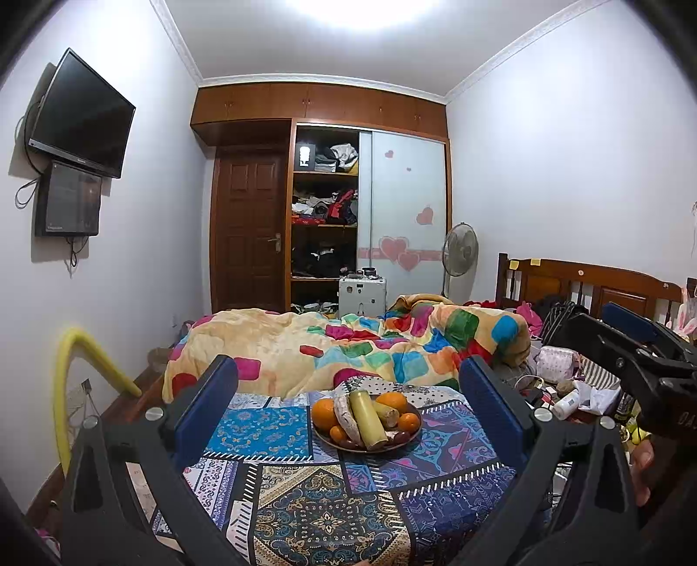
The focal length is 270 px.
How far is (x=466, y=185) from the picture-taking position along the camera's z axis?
2153 millimetres

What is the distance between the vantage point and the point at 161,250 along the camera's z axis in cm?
169.4

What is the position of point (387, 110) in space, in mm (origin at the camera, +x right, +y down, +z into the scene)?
(372, -1642, 2196)

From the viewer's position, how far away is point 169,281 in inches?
72.73

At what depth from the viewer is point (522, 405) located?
0.07 m

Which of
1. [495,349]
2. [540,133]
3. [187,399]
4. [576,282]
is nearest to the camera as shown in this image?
[187,399]

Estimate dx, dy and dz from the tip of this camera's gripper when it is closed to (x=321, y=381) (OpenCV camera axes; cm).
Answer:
(-7.5, 23.5, 55.0)

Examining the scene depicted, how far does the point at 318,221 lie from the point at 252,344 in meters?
1.66

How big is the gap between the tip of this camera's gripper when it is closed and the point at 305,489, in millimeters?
296

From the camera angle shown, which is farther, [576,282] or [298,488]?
[576,282]

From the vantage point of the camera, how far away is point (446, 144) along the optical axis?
233.9 cm

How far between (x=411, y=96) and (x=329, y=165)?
1.16m

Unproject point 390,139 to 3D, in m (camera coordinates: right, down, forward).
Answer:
(0.392, -1.327, 2.259)

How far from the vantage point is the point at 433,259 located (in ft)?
8.05

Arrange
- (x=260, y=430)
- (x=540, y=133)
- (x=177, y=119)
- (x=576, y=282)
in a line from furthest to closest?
(x=177, y=119), (x=540, y=133), (x=576, y=282), (x=260, y=430)

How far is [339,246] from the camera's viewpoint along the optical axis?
100.31 inches

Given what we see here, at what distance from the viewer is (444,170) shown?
2383mm

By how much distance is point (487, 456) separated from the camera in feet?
1.04

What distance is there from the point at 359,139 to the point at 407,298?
5.451ft

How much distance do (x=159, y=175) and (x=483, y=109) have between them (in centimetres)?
264.3

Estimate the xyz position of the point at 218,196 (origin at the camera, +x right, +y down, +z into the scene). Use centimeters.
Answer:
(-144.3, -93.4, 260.2)

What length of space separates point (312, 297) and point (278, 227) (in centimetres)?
86.2

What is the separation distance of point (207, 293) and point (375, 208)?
2.01 metres

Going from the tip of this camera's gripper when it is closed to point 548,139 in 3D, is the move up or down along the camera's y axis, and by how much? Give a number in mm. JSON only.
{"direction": "up", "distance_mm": 915}

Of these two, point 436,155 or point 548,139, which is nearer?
point 548,139

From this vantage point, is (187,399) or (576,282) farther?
(576,282)

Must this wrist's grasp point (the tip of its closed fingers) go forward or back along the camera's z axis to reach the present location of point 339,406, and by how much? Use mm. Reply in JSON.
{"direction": "forward", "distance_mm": 262}
